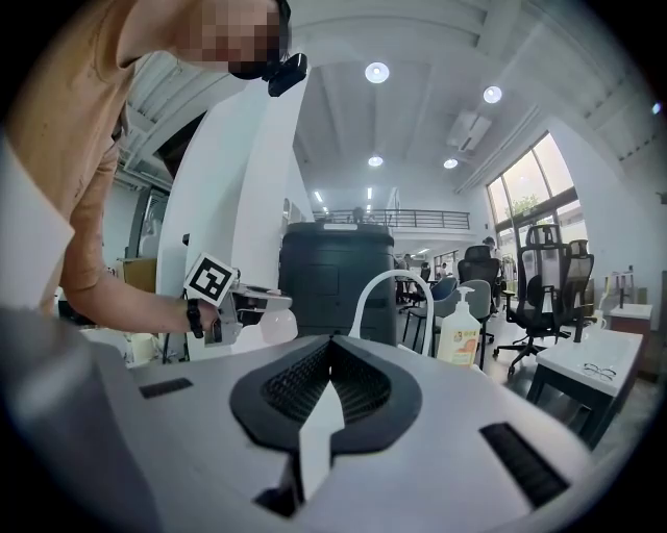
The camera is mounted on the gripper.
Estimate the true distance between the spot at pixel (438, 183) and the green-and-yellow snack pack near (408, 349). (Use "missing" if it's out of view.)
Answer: missing
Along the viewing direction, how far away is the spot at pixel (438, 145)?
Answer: about 148.4 inches
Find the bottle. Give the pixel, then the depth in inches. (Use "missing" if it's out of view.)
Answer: (279, 326), 12.0 inches
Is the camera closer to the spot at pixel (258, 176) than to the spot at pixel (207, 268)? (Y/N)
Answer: N
